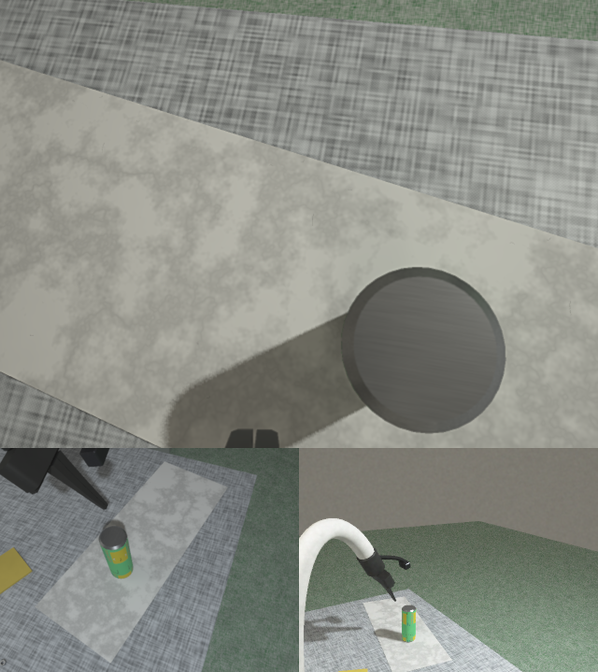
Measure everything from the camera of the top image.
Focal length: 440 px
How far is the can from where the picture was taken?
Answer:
14.0 centimeters
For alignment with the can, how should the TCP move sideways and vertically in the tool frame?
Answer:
5.2 centimeters right; 1.4 centimeters up
